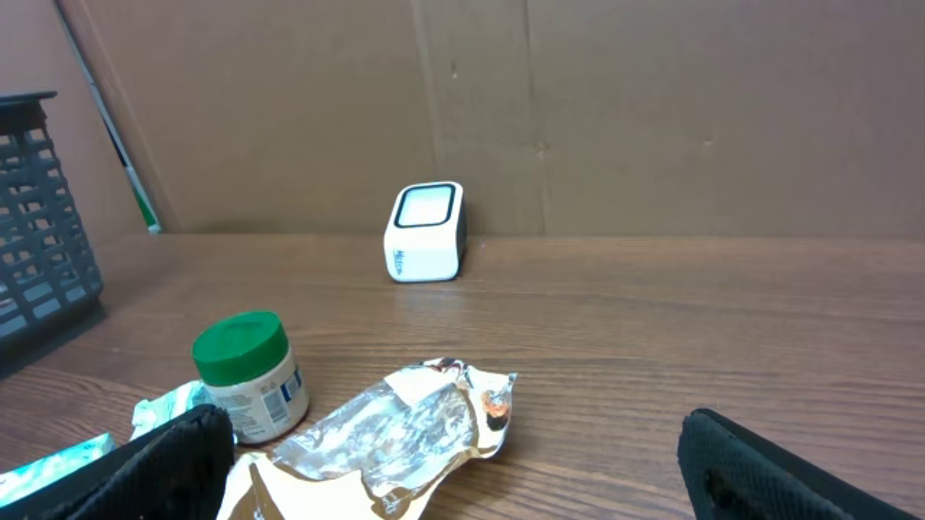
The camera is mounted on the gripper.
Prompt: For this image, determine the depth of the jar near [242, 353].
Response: 329 millimeters

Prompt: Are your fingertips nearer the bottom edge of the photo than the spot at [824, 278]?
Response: yes

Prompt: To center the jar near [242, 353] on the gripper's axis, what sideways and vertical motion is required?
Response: 154 millimeters to the left, 126 millimeters down

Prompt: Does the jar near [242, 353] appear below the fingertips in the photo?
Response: no

